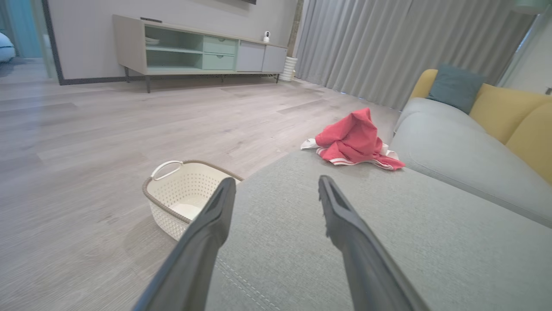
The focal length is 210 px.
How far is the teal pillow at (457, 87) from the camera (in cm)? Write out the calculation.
Actual size ≈ 43.9 cm
Opposite edges: (435, 79), (476, 95)
Size in pixels = √((476 − 435)² + (95 − 79)²) = 44 px
Distance = focal length × actual size ÷ size in pixels = 210 × 43.9 ÷ 44 = 209.5 cm
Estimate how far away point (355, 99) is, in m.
3.393
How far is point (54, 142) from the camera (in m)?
0.891
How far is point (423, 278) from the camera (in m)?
0.234
